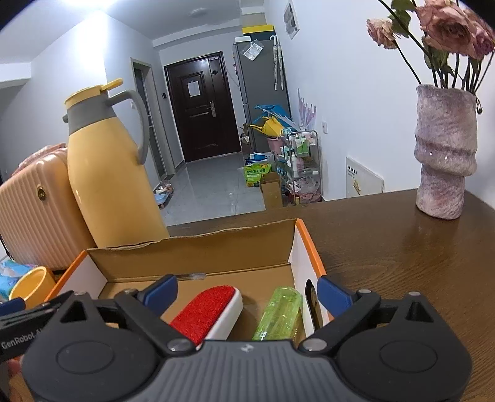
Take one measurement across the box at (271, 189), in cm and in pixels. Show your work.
Physical span ≈ 17.1 cm
Edges: (261, 191), (280, 189)
Apparent span = √((280 − 261)² + (191 − 189)²) = 19 px
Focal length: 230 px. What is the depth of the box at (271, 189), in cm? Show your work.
Depth = focal length × physical span / apparent span = 230 × 17.1 / 19 = 207.0 cm
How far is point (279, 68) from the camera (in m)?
2.280
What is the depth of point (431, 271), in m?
0.233
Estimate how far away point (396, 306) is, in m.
0.075
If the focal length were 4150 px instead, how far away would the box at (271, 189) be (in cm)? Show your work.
Depth = focal length × physical span / apparent span = 4150 × 17.1 / 19 = 3735.0 cm
